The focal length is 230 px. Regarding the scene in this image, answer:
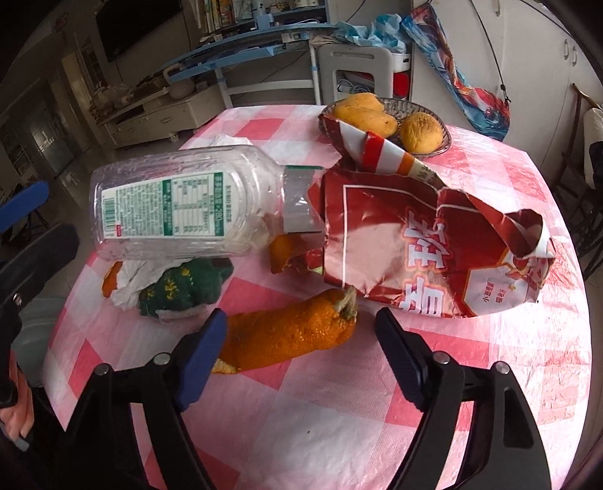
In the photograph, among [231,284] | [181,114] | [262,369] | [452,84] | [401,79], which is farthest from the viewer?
[181,114]

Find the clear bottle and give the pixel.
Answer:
(181, 205)

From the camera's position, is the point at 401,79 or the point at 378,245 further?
the point at 401,79

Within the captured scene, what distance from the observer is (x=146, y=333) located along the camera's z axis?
12.9cm

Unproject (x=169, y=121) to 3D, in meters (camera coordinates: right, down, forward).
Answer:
(-0.895, -0.895, 1.198)

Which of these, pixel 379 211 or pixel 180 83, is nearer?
pixel 379 211

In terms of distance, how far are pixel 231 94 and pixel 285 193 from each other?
1450 millimetres

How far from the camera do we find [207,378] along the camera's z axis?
79mm

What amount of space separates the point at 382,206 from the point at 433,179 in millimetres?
30

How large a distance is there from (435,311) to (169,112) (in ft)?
5.520

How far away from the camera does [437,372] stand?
6.3 centimetres

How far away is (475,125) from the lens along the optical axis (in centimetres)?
68.0

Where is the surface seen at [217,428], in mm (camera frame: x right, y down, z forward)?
(-46, 95, 93)

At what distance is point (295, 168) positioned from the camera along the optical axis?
0.118 meters

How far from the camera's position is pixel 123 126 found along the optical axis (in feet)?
4.547

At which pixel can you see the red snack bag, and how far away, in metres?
(426,248), 0.106 metres

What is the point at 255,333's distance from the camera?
0.347ft

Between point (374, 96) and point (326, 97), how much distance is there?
0.938 m

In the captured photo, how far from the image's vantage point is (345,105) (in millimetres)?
222
